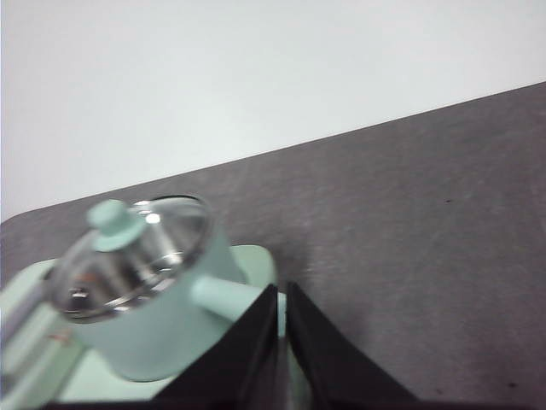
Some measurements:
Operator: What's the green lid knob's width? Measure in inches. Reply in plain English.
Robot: A grasp on the green lid knob requires a jaw opening of about 1.5 inches.
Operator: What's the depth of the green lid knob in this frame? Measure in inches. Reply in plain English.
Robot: From the viewpoint of this photo, the green lid knob is 12.8 inches away.
